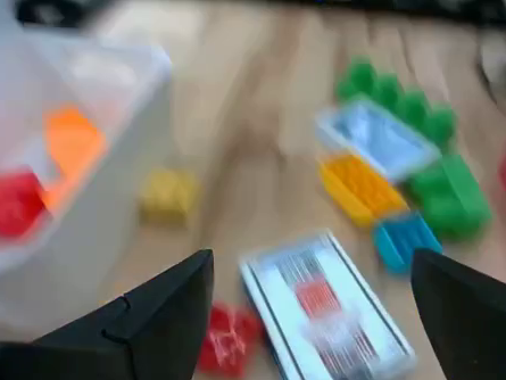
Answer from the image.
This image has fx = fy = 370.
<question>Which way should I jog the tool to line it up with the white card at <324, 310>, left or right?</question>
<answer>Right</answer>
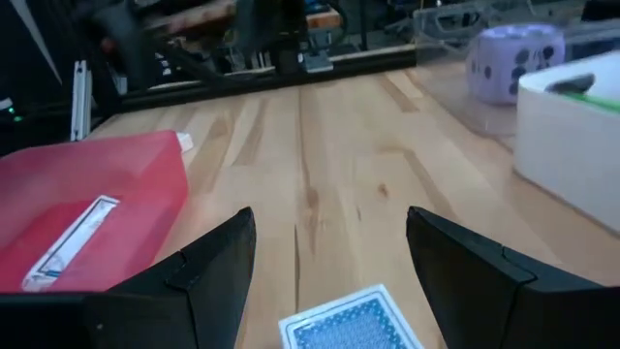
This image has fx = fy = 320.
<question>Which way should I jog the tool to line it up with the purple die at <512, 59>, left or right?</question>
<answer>Right</answer>
